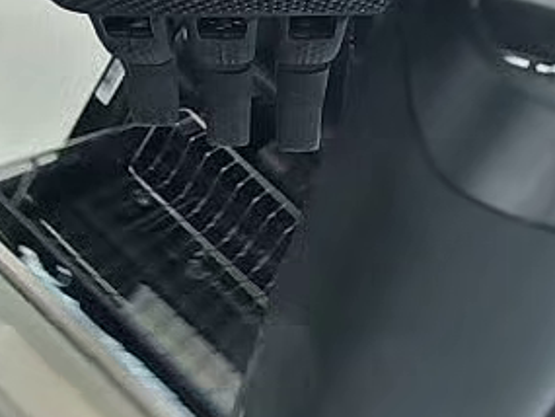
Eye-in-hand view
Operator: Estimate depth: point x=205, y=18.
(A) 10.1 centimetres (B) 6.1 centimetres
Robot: A
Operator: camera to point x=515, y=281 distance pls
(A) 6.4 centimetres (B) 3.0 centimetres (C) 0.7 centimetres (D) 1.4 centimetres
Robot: A
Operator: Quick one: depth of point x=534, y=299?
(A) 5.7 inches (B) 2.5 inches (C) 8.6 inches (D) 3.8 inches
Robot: B
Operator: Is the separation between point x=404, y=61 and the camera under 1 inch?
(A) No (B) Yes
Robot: A
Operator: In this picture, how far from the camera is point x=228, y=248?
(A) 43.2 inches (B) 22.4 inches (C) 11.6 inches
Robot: B
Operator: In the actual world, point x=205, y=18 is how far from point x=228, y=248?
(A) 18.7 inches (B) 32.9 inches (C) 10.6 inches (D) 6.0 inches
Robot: A
